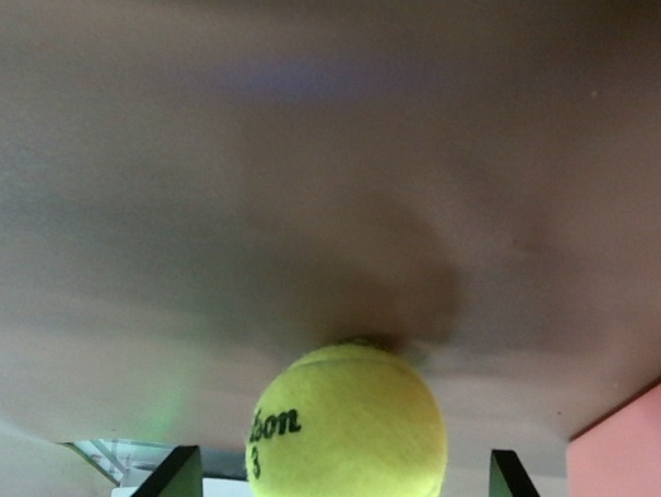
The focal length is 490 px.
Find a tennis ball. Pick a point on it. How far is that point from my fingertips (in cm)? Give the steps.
Where the fingertips would meet: pixel (350, 460), depth ≈ 16.4 cm
Tennis ball: pixel (348, 449), depth ≈ 13.5 cm
Ahead = object depth - fingertip depth = 13.5 - 16.4 = -2.9 cm
Right of the fingertips ≈ 0.1 cm
Down from the fingertips ≈ -1.4 cm
Distance = √(ahead² + right² + down²) = √((-2.9)² + 0.1² + (-1.4)²) = 3.2 cm
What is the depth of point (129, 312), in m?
0.163
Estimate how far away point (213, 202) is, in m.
0.119
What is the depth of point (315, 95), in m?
0.093
